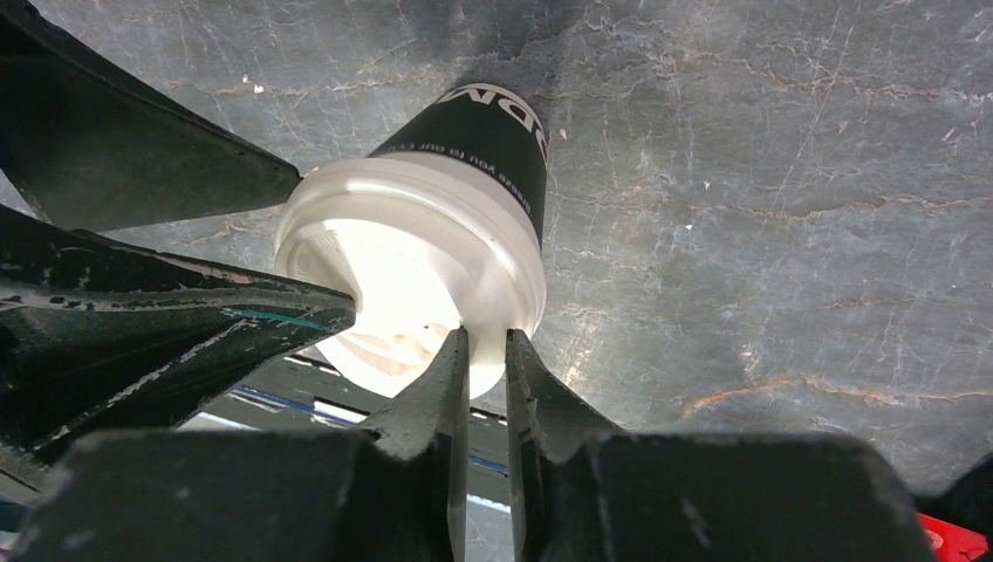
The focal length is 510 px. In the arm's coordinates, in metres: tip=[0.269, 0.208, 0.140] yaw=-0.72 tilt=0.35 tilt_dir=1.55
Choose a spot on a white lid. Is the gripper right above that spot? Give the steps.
White lid: at (404, 233)
Spot straight below the gripper: (551, 165)
Error right in the image: about -0.020 m
Error up in the image: about 0.035 m (measured in the arm's xy plane; from this camera angle, the point appears below the landing spot)
Image right, in the arm's axes = (cos(yaw), sin(yaw)) = (cos(-0.72), sin(-0.72)) = (0.752, -0.659)
Image up, in the arm's axes = (-sin(yaw), cos(yaw)) = (0.659, 0.752)
Move = error right * image right + error up * image up = -0.020 * (0.752, -0.659) + 0.035 * (0.659, 0.752) = (0.008, 0.040) m
Target = tip + move = (0.269, 0.208) + (0.008, 0.040) = (0.277, 0.248) m
Length of the move = sqrt(0.008^2 + 0.040^2) = 0.041 m
Lined up (within 0.02 m)? 0.041 >= 0.02, so no
